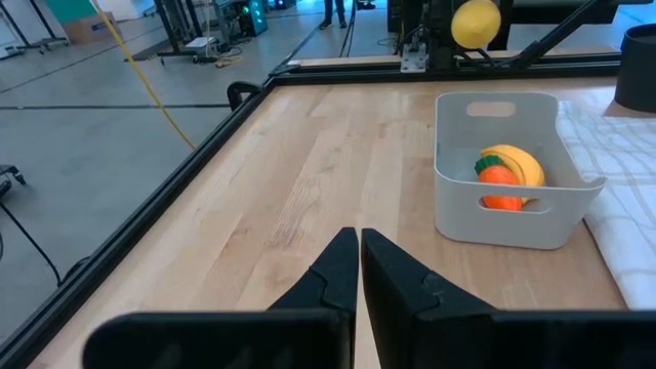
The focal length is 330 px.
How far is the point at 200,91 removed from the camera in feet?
11.688

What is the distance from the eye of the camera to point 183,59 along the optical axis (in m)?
4.686

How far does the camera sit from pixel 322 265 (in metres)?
0.077

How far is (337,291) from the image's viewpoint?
6.5 cm

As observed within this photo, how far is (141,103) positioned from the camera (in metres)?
3.517

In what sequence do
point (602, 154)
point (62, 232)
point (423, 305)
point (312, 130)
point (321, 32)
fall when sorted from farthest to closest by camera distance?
point (321, 32), point (62, 232), point (312, 130), point (602, 154), point (423, 305)

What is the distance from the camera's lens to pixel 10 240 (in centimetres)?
192.2

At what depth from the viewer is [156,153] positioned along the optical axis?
2.571m

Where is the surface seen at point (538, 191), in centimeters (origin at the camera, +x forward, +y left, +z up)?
(27.9, -17.6, -0.3)

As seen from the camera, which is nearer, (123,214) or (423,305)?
(423,305)

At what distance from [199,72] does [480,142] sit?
14.173 ft

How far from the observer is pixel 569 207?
283mm

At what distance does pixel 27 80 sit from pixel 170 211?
6167 millimetres

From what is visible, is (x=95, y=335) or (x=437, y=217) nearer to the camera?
(x=95, y=335)

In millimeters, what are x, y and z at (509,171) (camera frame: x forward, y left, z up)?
(367, -199, 18)

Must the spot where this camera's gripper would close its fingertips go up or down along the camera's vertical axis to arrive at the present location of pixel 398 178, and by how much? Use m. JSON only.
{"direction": "up", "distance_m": 0.031}

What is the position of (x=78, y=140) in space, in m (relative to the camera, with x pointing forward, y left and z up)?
(2.943, 2.261, 0.423)

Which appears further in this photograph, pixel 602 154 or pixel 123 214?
pixel 123 214

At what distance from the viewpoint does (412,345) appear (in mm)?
62

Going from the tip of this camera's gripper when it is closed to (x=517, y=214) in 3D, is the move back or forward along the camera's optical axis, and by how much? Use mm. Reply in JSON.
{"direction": "forward", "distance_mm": 190}

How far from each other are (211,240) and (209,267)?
4.2 cm

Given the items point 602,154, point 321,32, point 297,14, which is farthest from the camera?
point 297,14

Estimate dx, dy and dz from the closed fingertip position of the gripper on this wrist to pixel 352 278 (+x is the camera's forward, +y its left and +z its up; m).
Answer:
(-0.038, 0.006, 0.000)

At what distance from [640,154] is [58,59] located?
7.105m

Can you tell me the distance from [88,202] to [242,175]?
219.4 centimetres

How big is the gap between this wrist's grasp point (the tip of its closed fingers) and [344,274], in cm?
3.8

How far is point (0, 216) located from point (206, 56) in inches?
123.82
